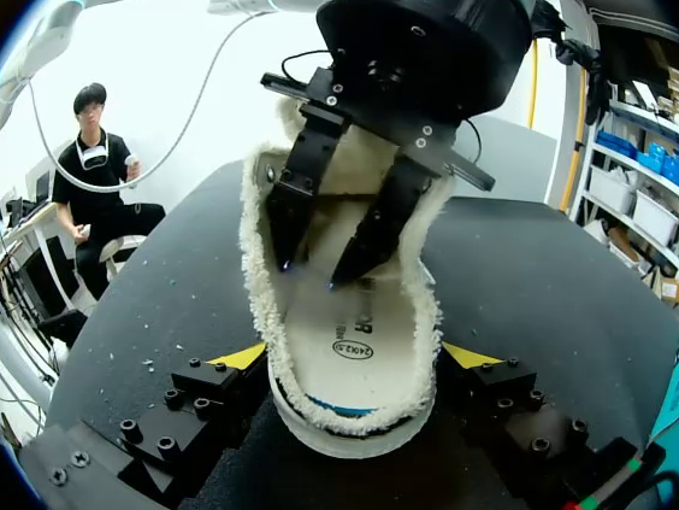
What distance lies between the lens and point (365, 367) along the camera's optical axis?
95 mm

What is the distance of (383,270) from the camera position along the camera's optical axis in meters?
0.144

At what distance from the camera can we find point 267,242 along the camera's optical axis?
5.01 inches

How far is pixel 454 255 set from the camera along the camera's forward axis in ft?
0.724

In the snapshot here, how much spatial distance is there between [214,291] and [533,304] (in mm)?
251

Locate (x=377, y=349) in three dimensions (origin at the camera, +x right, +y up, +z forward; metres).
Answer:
(0.016, -0.040, 0.103)

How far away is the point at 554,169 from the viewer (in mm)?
1418

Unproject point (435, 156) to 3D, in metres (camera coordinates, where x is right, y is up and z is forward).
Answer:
(0.046, 0.049, 0.112)

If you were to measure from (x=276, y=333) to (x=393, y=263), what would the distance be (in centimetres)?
7.7

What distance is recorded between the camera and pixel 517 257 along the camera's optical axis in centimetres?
21.8

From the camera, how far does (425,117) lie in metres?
0.102

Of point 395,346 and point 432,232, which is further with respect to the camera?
point 432,232

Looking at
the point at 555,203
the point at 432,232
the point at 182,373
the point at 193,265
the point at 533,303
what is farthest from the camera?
the point at 555,203

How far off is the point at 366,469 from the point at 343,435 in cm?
3.3

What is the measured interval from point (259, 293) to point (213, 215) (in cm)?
25.0

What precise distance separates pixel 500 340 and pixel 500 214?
0.255m

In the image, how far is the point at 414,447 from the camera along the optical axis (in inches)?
3.34

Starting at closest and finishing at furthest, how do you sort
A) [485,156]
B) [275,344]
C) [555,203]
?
[275,344], [485,156], [555,203]

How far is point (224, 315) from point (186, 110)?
5.131 ft

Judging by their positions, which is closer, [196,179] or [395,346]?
[395,346]

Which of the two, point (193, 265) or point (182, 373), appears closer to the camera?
point (182, 373)

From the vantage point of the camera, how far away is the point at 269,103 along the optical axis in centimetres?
122.1

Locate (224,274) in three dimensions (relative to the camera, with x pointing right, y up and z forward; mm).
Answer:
(-95, -15, 194)
